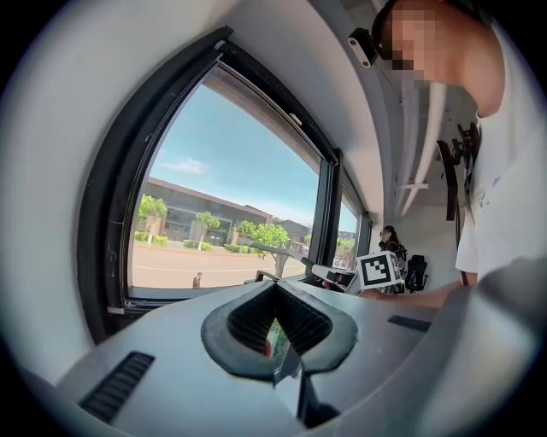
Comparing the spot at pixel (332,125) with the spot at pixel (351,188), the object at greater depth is the spot at pixel (351,188).
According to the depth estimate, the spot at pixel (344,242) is 1.362 metres from the camera.
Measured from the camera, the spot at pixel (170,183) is 0.281 metres away.
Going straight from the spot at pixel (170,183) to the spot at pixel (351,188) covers 1.473 metres.
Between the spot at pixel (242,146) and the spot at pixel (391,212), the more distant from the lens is the spot at pixel (391,212).
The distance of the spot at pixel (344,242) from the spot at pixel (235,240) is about 1.334 metres.
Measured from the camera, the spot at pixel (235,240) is 0.434 metres away.
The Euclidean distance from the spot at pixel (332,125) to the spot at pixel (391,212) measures 2.846 metres.
